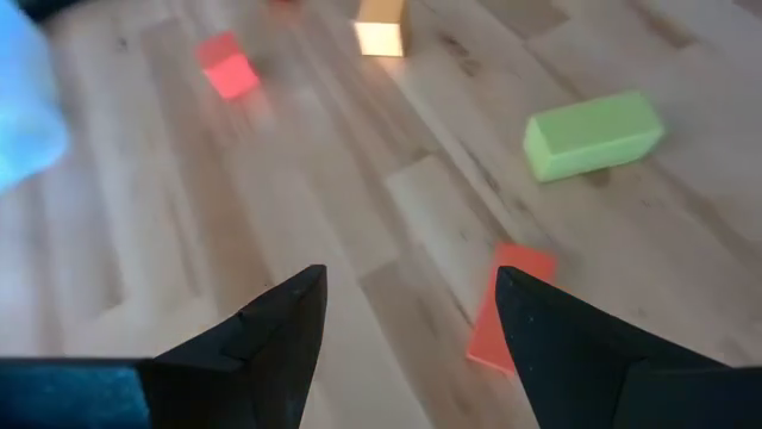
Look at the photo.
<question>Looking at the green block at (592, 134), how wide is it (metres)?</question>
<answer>0.038 m or so.</answer>
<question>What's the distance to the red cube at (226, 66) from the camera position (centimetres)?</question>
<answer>27.5 cm.</answer>
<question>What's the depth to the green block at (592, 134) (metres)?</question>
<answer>0.201 m from the camera.</answer>
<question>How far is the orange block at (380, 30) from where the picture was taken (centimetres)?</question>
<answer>Its depth is about 26.6 cm.</answer>
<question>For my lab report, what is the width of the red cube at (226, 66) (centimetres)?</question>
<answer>About 3.2 cm.</answer>
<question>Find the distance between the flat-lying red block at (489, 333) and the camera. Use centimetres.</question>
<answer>18.6 cm from the camera.</answer>
